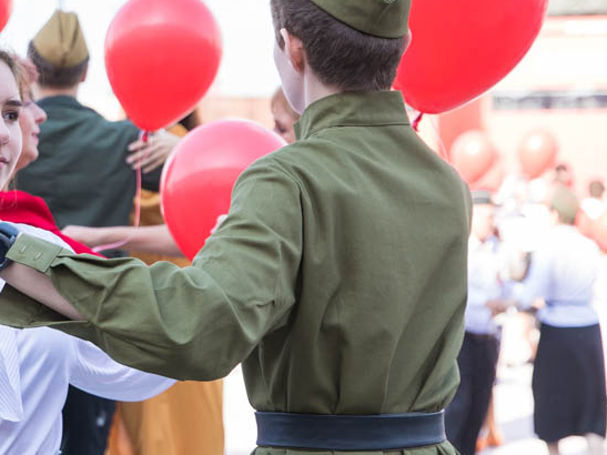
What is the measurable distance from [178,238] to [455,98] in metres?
0.77

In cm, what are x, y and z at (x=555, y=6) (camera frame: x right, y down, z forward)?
(465, -411, 2357)

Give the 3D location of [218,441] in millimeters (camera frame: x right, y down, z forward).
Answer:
(-298, 745, 4334)

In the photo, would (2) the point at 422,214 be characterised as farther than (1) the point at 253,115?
No

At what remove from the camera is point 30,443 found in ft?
7.37

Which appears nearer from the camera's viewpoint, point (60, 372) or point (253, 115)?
point (60, 372)

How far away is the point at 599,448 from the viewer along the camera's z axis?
7266 millimetres

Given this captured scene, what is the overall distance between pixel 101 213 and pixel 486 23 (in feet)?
5.89

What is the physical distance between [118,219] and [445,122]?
19.4 metres

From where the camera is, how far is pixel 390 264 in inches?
74.7

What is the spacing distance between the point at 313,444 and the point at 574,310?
569 cm

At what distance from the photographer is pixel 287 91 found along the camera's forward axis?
2042 millimetres

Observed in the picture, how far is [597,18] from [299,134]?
22279mm

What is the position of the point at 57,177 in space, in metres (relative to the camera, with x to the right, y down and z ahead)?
(-0.84, -0.17, 4.21)

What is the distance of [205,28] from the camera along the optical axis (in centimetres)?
383

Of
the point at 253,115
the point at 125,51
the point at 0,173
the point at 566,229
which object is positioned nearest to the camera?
the point at 0,173

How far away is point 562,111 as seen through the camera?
2346 centimetres

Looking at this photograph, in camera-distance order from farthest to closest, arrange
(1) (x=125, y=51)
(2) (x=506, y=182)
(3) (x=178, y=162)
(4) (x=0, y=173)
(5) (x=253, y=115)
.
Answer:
1. (5) (x=253, y=115)
2. (2) (x=506, y=182)
3. (1) (x=125, y=51)
4. (3) (x=178, y=162)
5. (4) (x=0, y=173)

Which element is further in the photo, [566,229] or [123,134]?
[566,229]

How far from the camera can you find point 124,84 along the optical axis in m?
3.77

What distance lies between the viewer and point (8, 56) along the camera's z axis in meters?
2.40

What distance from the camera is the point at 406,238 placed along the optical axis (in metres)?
1.93

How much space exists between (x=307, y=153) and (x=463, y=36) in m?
1.12
